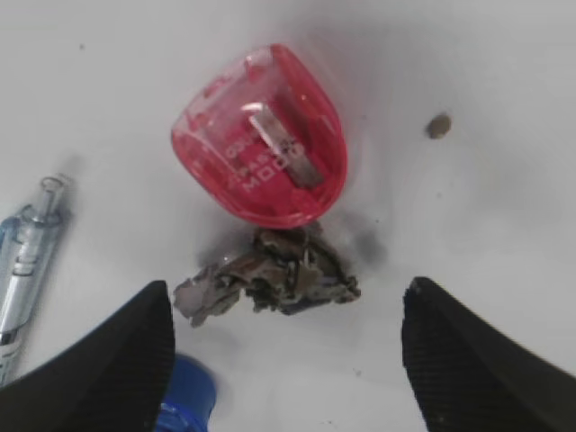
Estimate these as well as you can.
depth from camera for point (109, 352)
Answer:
8.2cm
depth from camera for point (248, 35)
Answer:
10.9cm
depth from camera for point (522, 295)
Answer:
14.0cm
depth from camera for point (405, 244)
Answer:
13.3cm
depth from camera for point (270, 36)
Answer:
10.9cm
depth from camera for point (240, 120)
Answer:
10.2cm
